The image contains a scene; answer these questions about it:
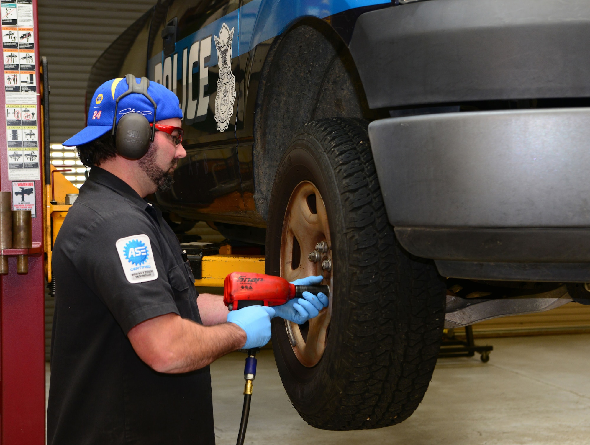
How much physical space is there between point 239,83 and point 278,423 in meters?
2.68

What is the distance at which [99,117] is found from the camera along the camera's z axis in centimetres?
162

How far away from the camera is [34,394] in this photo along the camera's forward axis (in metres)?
2.73

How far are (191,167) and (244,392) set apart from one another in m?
1.35

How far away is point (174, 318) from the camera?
4.63 ft

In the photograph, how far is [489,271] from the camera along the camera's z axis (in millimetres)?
1524

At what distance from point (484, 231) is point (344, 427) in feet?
2.96

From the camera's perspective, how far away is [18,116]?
2.62 m

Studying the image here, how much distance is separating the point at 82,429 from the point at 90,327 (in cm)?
24

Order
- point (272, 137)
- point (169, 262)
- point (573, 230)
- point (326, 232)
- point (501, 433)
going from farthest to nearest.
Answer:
point (501, 433), point (272, 137), point (326, 232), point (169, 262), point (573, 230)

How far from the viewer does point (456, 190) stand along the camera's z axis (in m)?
1.40

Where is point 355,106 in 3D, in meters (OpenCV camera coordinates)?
(0.22, -0.42, 2.31)

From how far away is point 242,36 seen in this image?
236cm

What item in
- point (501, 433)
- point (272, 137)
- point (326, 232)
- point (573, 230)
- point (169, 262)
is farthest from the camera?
point (501, 433)

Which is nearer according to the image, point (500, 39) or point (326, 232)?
point (500, 39)

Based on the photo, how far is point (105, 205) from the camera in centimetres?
148

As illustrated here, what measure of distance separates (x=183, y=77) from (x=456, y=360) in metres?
4.21

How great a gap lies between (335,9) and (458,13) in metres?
0.39

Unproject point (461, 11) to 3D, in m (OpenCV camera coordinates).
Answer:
(0.37, -0.46, 1.42)

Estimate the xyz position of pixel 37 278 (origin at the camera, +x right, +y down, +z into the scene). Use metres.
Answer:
(-1.09, 0.24, 2.73)

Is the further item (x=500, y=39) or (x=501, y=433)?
(x=501, y=433)

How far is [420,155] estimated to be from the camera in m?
1.46

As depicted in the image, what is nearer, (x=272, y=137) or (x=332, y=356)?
(x=332, y=356)
